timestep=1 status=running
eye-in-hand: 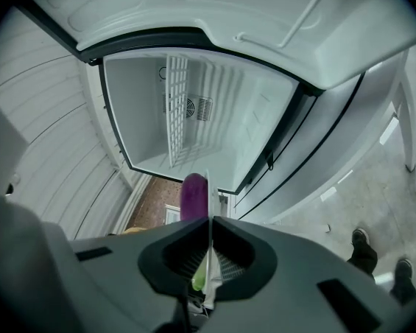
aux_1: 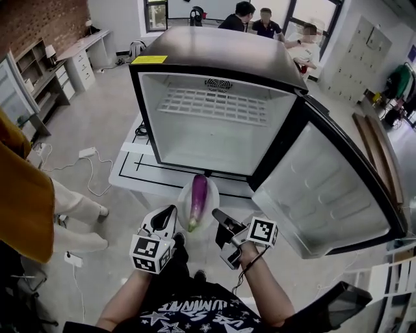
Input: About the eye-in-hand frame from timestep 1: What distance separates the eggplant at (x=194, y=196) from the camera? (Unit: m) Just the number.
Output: 0.14
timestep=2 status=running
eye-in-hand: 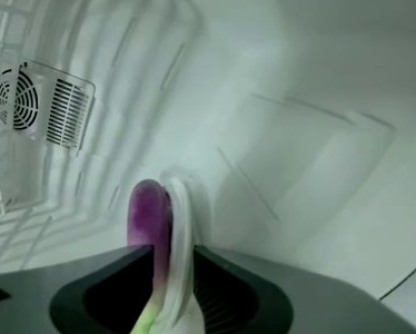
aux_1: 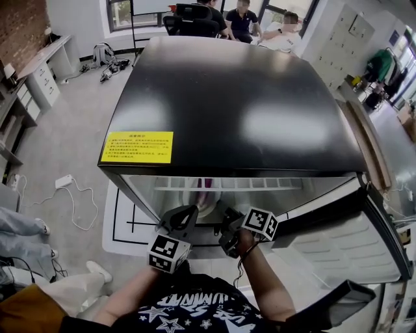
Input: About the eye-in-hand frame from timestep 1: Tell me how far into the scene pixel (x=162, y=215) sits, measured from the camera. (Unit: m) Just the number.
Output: 2.69
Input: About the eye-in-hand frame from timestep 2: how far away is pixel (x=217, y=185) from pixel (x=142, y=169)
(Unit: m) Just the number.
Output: 0.12
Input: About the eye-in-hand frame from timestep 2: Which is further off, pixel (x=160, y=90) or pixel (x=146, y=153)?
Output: pixel (x=146, y=153)
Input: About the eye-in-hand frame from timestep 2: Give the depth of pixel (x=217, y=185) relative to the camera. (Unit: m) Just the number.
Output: 0.15
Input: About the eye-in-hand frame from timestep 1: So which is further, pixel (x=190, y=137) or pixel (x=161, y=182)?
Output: pixel (x=161, y=182)
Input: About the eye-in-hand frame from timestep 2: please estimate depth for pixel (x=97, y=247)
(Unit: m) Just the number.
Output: 0.22
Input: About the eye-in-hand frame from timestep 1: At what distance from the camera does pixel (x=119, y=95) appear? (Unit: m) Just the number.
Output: 0.24
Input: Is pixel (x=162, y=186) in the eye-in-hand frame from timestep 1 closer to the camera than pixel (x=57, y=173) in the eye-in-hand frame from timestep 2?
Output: nope
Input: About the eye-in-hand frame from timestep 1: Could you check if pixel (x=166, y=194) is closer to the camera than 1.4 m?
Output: nope
